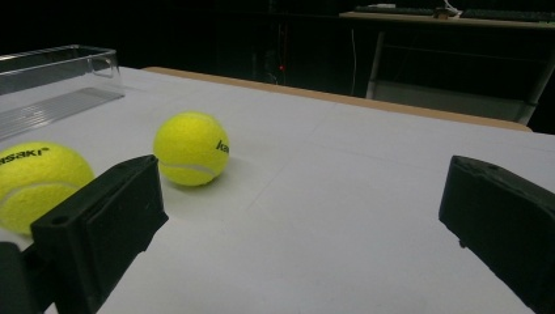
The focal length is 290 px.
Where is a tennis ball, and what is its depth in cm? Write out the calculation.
Position in the image: (191, 141)
Opposite edges: (153, 148), (228, 148)
Span in pixels = 228 - 153 = 75 px
Actual span ≈ 6.1 cm
Distance from the camera = focal length * actual span / span in pixels = 290 * 6.1 / 75 = 23.6 cm
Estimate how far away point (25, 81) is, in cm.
33.8
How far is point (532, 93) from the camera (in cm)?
127.0
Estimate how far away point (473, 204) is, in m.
0.08
